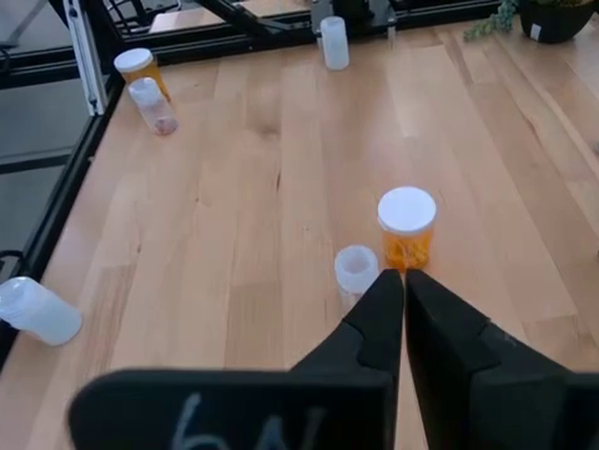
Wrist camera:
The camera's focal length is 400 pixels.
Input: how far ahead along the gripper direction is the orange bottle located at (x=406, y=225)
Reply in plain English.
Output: The orange bottle located at (x=406, y=225) is 18.7 centimetres ahead.
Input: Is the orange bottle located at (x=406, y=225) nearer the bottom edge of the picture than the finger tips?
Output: No.
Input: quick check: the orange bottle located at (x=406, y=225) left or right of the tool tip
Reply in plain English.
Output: Right, no doubt.
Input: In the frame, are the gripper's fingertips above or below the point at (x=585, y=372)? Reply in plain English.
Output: The gripper's fingertips appear above the point at (x=585, y=372) in the frame.
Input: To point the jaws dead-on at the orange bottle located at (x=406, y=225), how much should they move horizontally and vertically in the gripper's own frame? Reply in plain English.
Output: To line the gripper up with the orange bottle located at (x=406, y=225) in its own frame, it should move 2.3 centimetres to the right and 5.3 centimetres down.
